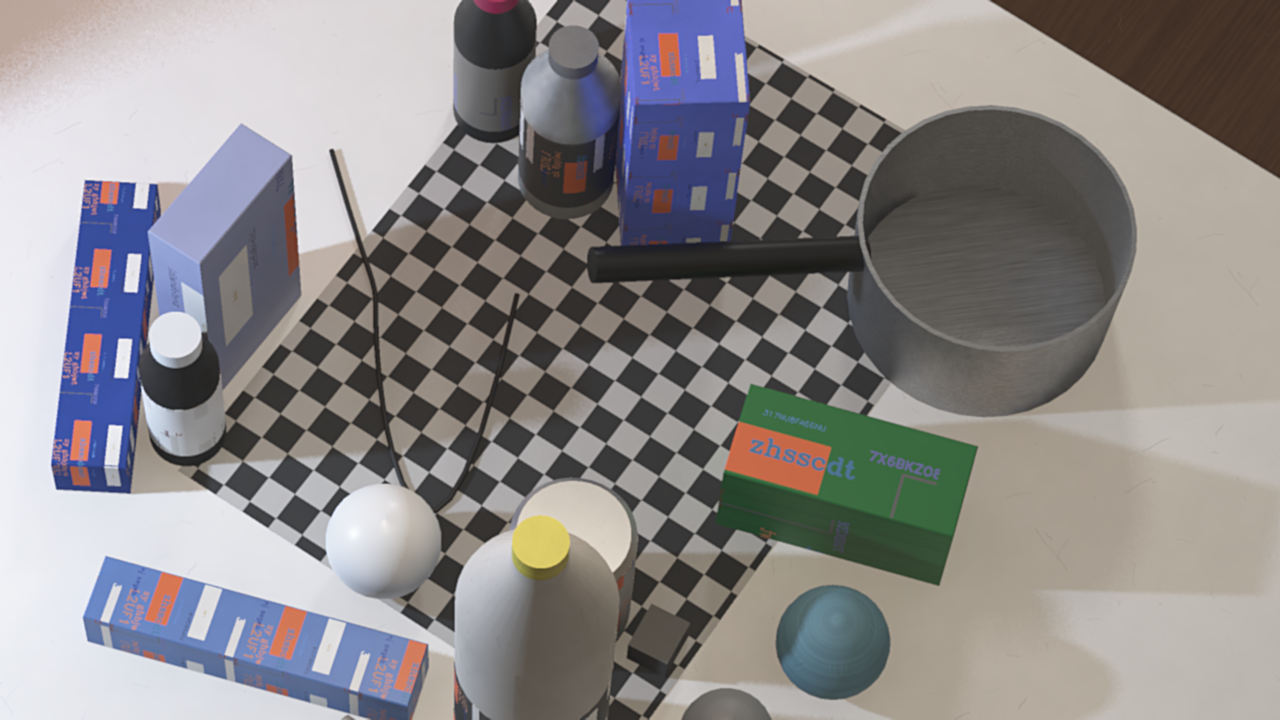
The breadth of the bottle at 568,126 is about 0.06 m.
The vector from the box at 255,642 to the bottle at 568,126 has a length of 0.36 m.
